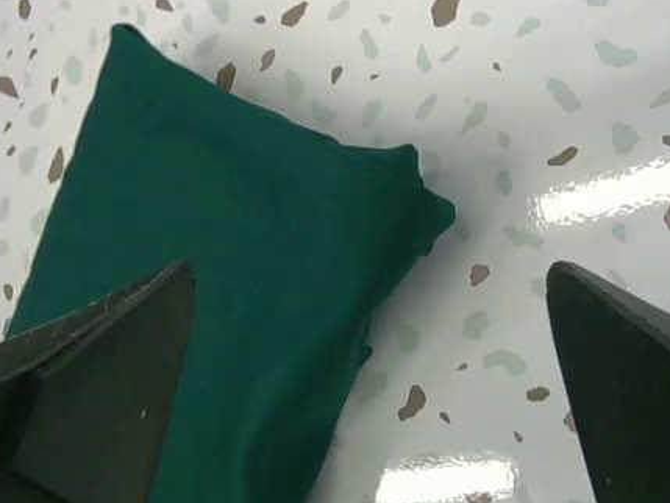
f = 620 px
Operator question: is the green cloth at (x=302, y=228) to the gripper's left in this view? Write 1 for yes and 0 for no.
1
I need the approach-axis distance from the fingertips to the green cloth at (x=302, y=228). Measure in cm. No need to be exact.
Around 7 cm.
